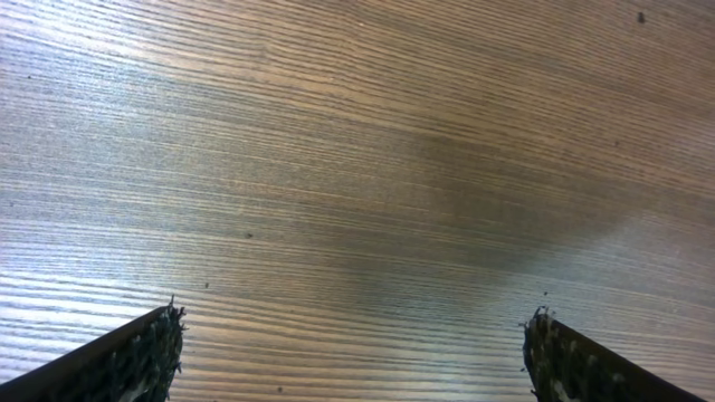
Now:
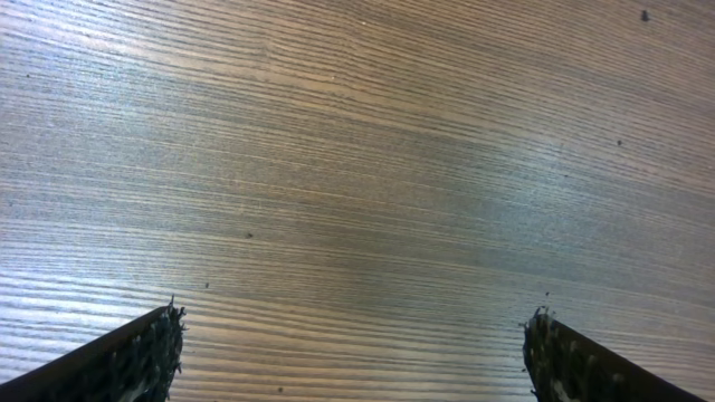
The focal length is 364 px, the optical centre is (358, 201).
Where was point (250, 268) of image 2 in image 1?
[250, 268]
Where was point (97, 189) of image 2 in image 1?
[98, 189]
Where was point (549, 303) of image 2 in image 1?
[547, 302]
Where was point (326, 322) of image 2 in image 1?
[326, 322]
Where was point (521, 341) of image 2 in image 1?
[520, 340]
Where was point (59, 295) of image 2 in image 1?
[60, 295]
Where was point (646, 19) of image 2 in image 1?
[642, 21]
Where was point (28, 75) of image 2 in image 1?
[29, 76]
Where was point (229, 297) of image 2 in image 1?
[229, 297]
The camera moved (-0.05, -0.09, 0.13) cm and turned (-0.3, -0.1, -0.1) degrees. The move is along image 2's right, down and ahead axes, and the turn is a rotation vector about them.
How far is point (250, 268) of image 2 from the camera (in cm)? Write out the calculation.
In image 1: (250, 268)
Lens distortion: small
Corrected for the turn = (250, 268) rotated by (0.3, 0.1, 0.1) degrees = (251, 266)
Disparity in y = 266 − 268 = -2 px, too small to triangulate
Estimated depth ≈ 21.7 cm
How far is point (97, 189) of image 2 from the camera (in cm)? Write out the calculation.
In image 1: (98, 189)
Lens distortion: small
Corrected for the turn = (98, 189) rotated by (0.3, 0.1, 0.1) degrees = (99, 187)
Disparity in x = 99 − 97 = 2 px, too small to triangulate
Estimated depth ≈ 19.1 cm
